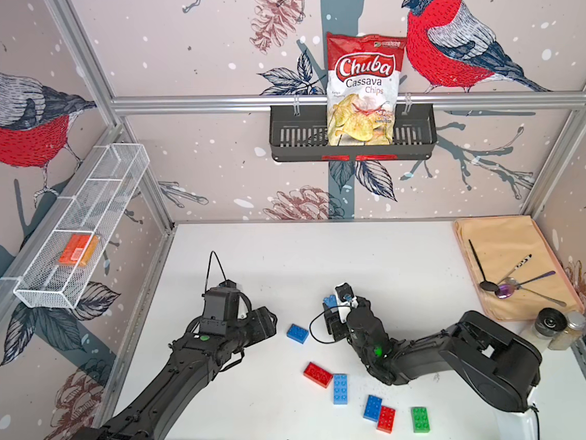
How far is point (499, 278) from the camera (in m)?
1.072
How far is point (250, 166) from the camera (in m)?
1.133
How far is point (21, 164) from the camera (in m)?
0.709
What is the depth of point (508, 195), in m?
1.237
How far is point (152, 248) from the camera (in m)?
1.206
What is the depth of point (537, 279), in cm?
106.9
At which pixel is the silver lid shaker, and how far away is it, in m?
(576, 322), 0.869 m
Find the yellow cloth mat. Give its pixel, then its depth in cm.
(520, 272), 109.3 cm
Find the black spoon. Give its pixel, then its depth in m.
(489, 285), 1.060 m
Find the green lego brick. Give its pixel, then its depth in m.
(421, 422), 0.817 m
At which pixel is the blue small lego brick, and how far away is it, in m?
(372, 409), 0.837 m
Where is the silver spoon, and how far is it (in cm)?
(514, 282), 105.4 cm
